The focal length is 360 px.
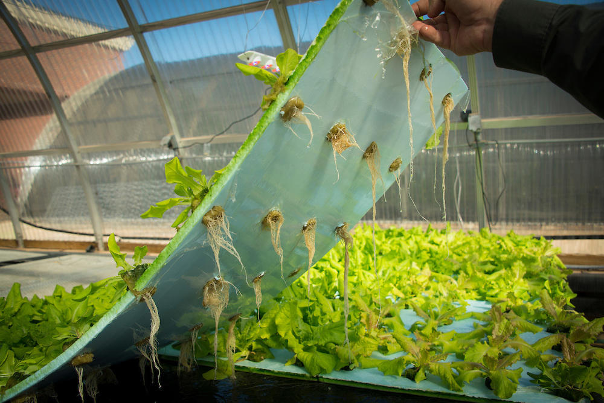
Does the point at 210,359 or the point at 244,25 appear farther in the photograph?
the point at 244,25

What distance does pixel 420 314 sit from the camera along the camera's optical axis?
4.78 feet

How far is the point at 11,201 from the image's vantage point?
4.11 metres

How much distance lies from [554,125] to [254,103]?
2.58m

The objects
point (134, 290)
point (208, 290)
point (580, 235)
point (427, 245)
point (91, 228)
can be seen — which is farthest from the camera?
point (91, 228)

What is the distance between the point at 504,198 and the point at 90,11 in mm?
3967

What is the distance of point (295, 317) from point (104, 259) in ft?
9.21

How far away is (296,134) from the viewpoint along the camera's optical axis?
78 cm

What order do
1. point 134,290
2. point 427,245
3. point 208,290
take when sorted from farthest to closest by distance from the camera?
point 427,245 > point 208,290 > point 134,290

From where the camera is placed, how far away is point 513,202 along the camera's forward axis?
124 inches

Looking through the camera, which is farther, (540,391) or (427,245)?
(427,245)

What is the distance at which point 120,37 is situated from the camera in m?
3.28

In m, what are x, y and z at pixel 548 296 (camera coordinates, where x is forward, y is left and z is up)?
(1.40, -0.96, -0.37)

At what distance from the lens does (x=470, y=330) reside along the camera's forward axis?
4.63ft

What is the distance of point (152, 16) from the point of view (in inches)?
122

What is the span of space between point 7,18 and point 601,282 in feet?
16.3

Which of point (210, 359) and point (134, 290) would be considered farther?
point (210, 359)

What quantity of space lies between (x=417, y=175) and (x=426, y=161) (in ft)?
0.49

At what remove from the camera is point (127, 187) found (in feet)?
13.1

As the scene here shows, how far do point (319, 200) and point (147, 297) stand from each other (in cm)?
49

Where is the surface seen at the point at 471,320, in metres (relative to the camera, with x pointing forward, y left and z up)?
(1.54, -0.72, -0.51)

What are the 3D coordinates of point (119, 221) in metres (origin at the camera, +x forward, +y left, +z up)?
(4.09, 2.07, -0.22)

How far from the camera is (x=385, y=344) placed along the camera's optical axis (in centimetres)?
127
